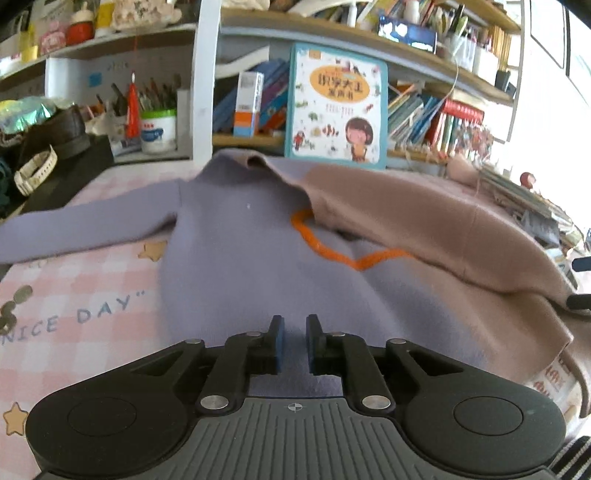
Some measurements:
Question: Give me the range from the camera to the point at 330,150. Answer in cm. Answer in a sentence.
Answer: Its depth is about 56.9 cm.

Question: Which has the larger distance to the camera, the picture book at 336,107 or the knit sweater at 240,259? Tell me briefly.
Answer: Looks like the picture book.

Question: What's the distance from my viewpoint to the point at 200,331 (cm)? Tell me briefly.
Answer: About 15.5 cm.

Question: Which of the pink checked tablecloth at 74,288 and the white post at 203,81 is the camera farther from? Tell me briefly.
Answer: Farther: the white post

Question: Is the point at 202,322 less than 7 cm away from where the picture was taken? Answer yes or no.
Answer: No

